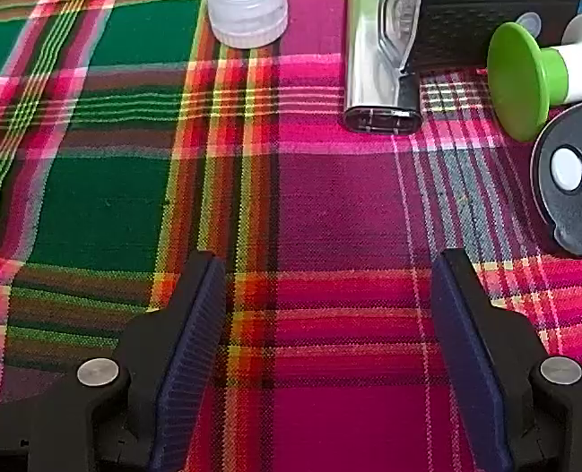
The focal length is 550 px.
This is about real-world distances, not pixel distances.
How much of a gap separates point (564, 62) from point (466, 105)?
34 millimetres

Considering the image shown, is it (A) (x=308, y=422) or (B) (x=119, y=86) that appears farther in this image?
(B) (x=119, y=86)

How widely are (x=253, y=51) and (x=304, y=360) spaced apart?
0.105 metres

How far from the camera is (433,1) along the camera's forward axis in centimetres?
13.4

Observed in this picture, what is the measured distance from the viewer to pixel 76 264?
0.445 feet

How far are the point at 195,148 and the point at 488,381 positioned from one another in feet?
0.345

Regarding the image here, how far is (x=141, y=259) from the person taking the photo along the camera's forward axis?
0.136 meters

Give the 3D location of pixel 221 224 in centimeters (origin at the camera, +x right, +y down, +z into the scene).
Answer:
(-1.7, -0.3, 14.0)

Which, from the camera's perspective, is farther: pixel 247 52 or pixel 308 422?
pixel 247 52

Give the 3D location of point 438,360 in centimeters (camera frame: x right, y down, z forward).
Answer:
(3.2, 2.8, 11.8)

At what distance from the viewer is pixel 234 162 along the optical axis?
15.0 centimetres

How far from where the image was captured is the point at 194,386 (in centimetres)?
9.5

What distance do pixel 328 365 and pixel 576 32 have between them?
0.378ft

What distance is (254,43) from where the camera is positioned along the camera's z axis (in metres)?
0.173

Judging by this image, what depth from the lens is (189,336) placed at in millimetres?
94

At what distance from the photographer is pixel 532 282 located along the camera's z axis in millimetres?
125

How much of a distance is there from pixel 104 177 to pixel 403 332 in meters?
0.090

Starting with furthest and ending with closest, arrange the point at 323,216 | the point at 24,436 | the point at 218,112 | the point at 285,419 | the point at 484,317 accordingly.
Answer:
1. the point at 218,112
2. the point at 323,216
3. the point at 285,419
4. the point at 484,317
5. the point at 24,436

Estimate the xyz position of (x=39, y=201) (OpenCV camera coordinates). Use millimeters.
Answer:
(-72, -7, 147)

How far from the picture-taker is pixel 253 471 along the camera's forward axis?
0.107 m

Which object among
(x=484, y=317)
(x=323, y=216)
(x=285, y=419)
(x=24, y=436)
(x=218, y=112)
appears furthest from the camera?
(x=218, y=112)

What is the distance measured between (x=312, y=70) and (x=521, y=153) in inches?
2.73

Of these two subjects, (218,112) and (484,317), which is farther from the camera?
(218,112)
